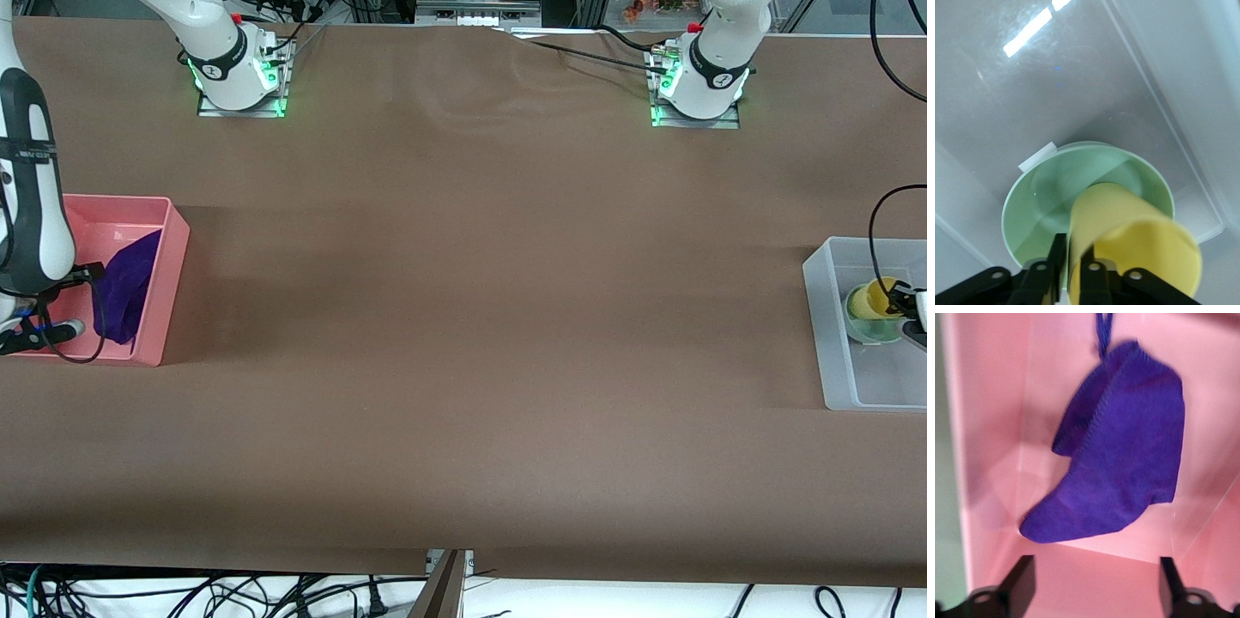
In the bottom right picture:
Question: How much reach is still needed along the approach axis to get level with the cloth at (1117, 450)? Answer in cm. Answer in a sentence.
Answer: In the gripper's forward direction, the gap from the tips to the cloth at (1117, 450) measures 8.0 centimetres.

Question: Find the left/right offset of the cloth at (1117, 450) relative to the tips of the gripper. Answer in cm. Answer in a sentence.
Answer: Centering the tool tip on the cloth at (1117, 450) calls for a sideways translation of 1.0 centimetres right.

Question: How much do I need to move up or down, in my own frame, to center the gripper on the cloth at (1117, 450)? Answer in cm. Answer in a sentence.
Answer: According to the wrist camera, the cloth at (1117, 450) sits relative to the claw's center line at 6.3 centimetres up.

